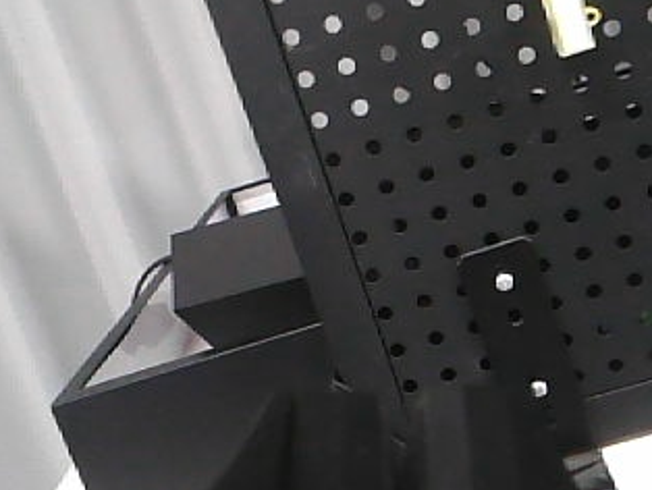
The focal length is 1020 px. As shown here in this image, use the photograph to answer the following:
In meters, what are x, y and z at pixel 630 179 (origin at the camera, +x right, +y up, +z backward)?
(0.112, 0.024, -0.373)

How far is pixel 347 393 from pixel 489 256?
27.9 cm

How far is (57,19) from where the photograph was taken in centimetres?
109.4

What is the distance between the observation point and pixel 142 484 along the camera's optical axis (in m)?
0.461

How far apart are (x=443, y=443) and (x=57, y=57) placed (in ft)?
3.499

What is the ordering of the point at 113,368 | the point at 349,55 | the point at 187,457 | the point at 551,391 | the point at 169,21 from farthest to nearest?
1. the point at 169,21
2. the point at 113,368
3. the point at 187,457
4. the point at 551,391
5. the point at 349,55

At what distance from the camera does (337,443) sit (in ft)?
0.330

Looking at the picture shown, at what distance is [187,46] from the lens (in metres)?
1.180

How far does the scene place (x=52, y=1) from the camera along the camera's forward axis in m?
1.091

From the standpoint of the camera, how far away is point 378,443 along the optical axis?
10.1 cm

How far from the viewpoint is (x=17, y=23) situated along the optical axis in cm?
112.5

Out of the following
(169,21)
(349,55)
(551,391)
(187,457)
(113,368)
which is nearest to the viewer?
(349,55)

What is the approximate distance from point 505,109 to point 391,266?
0.074m

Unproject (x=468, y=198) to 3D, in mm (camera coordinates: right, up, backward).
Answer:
(53, 17, -380)

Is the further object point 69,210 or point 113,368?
point 69,210

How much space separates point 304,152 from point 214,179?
82.7 centimetres

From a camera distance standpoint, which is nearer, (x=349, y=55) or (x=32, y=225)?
(x=349, y=55)

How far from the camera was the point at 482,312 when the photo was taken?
0.389 m

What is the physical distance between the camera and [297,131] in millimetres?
377

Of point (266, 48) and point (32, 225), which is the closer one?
point (266, 48)

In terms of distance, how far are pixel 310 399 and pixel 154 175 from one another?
107.0 cm

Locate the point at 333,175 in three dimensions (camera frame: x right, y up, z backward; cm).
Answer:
(0.3, 2.6, -38.2)

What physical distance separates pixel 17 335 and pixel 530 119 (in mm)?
916
